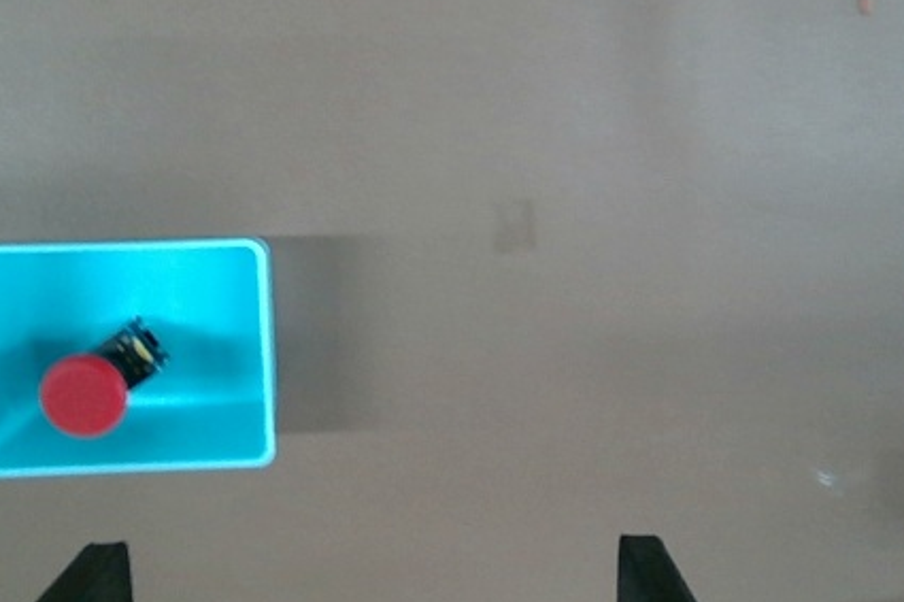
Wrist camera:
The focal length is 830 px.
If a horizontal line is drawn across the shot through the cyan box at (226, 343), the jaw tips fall below it.
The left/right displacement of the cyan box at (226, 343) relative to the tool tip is 103 millimetres left.
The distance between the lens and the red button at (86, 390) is 369 millimetres.
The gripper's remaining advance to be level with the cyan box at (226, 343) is 286 millimetres.
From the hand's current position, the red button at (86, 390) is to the left.
